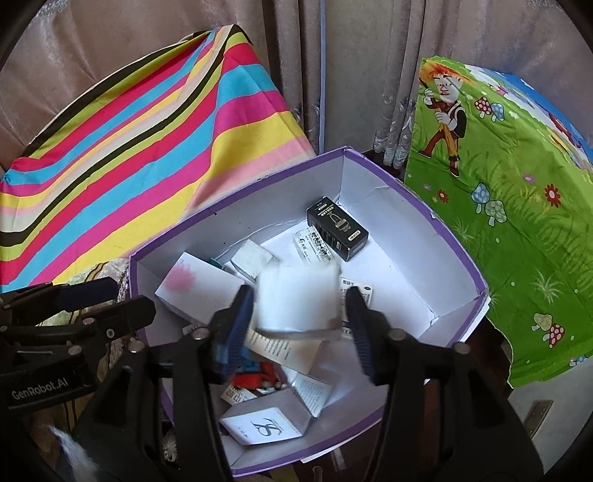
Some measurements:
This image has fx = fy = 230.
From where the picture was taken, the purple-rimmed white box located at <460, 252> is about 189 mm away.
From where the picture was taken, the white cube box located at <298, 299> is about 94 mm away.
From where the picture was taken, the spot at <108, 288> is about 130 mm away.
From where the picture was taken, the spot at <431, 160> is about 445 mm away.
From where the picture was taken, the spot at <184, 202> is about 240 mm away.
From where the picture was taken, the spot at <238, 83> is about 253 mm away.
